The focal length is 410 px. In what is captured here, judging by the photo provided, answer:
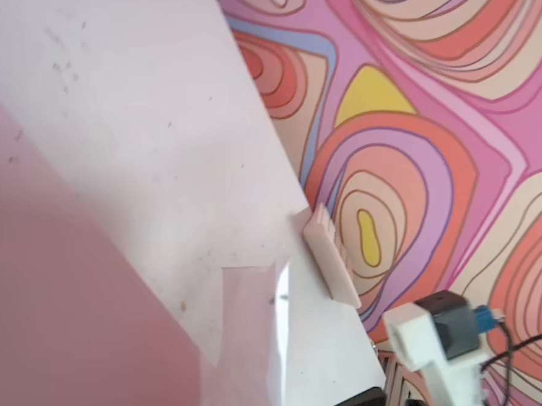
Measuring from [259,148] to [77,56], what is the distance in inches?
10.13

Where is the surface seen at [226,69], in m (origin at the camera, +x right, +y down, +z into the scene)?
(-0.058, -0.162, 0.547)

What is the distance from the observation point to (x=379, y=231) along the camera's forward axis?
0.66m

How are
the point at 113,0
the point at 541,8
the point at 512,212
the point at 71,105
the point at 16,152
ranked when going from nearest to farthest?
the point at 16,152 < the point at 71,105 < the point at 113,0 < the point at 541,8 < the point at 512,212

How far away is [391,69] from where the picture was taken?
0.58 m

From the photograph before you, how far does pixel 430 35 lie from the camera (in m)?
0.55

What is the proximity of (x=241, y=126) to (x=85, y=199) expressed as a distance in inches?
10.39

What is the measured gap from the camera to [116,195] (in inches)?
12.91

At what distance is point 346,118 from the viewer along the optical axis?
0.63m

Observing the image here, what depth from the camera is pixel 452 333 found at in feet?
0.80

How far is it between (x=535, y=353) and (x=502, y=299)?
9.8 cm

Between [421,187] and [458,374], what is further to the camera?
[421,187]

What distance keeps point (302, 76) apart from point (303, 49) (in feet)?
0.12

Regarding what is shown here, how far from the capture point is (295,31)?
24.60 inches

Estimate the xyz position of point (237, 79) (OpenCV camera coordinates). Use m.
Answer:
(-0.045, -0.154, 0.562)

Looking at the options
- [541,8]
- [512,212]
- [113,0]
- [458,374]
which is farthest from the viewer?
[512,212]

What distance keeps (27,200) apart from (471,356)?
0.975ft

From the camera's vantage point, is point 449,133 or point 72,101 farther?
point 449,133

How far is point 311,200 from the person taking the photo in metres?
0.69

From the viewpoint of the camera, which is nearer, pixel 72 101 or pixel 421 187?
pixel 72 101

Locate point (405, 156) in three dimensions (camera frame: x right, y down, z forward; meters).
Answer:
(0.197, -0.062, 0.608)

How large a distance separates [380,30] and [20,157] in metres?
0.48

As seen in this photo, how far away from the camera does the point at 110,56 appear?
0.38 m
